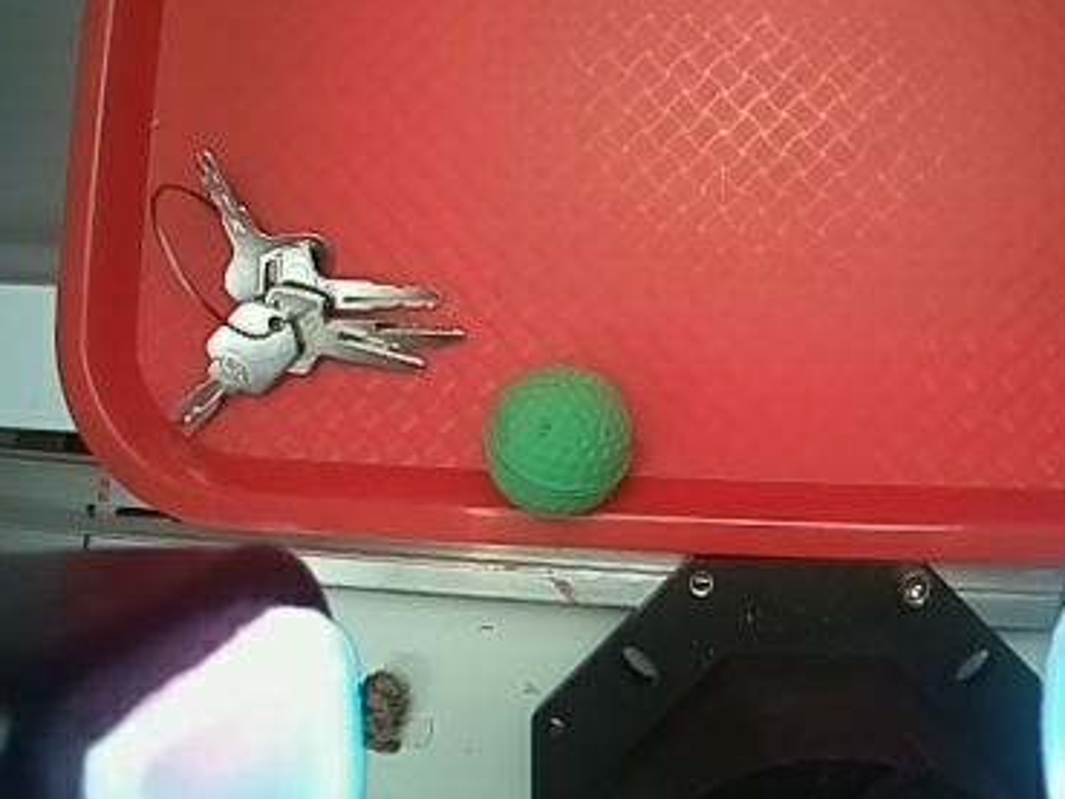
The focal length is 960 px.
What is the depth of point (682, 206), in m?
0.294
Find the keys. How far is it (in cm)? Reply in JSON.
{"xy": [269, 324], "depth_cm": 28.5}
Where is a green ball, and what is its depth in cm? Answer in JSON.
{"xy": [558, 434], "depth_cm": 26.0}
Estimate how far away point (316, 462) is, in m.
0.288
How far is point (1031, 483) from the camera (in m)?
0.285
